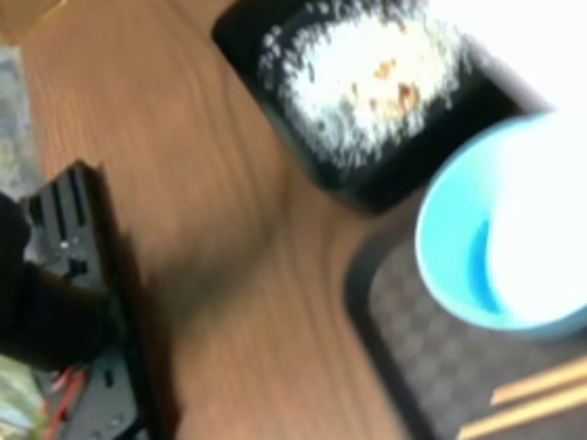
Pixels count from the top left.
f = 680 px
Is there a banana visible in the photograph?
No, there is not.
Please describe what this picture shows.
A blurry view shows a black container of white, grain-like contents, a light blue bowl on a dark tray, and a pair of wooden sticks on a brown wood-grain surface, with part of a dark mechanical device at the left.
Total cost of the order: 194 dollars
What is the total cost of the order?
194 dollars
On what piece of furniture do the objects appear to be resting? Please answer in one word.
Table
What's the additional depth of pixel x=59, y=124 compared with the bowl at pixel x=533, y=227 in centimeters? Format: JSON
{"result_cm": 39.3}
